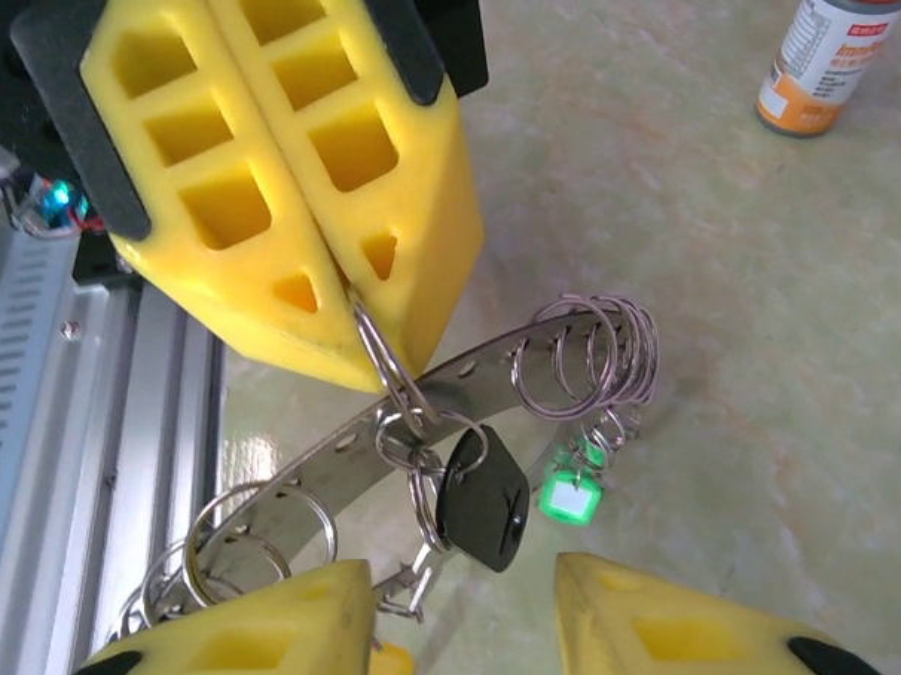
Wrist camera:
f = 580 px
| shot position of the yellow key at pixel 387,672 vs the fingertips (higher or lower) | Lower. |
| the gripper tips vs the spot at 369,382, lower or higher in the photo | Lower. |
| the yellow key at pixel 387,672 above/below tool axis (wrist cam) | Down: 13.2 centimetres. |
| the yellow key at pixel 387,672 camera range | 22.3 centimetres. |
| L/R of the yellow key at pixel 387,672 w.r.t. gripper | Left. |
